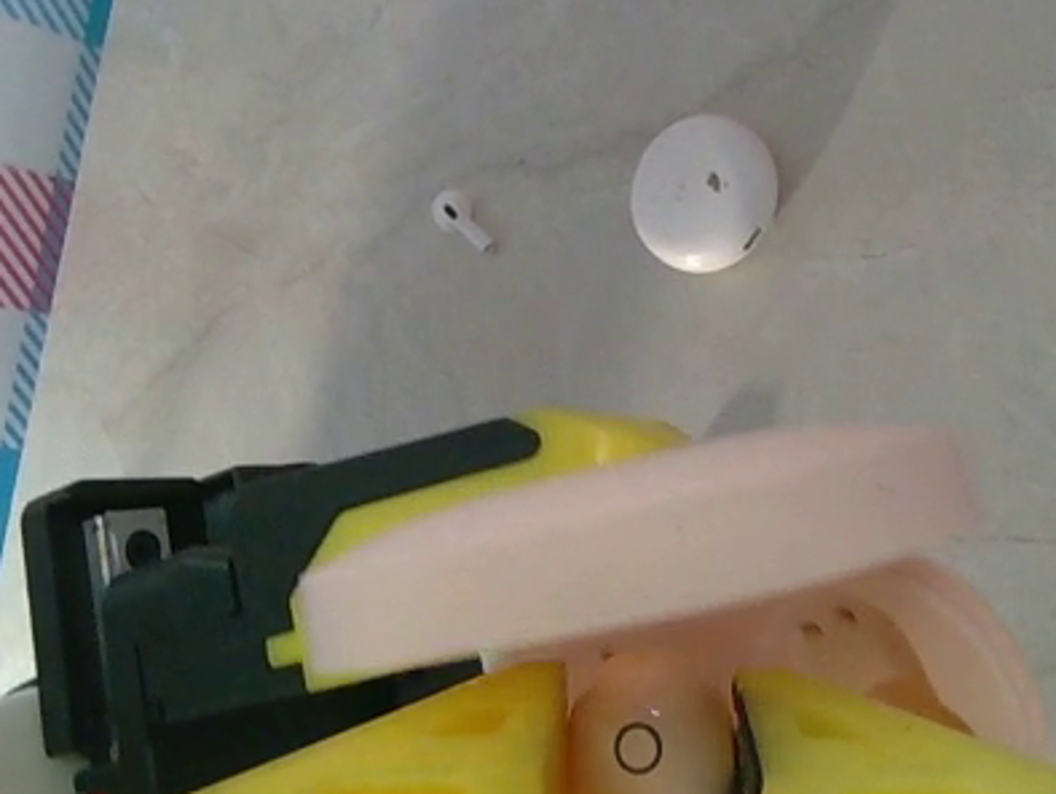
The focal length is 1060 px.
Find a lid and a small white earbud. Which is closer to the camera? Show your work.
Lid: at (687, 532), depth ≈ 7.3 cm
Small white earbud: at (454, 218), depth ≈ 40.4 cm
Depths: 7.3 < 40.4
Answer: lid
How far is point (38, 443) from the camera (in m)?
0.599
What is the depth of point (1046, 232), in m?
0.280
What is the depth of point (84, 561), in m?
0.142
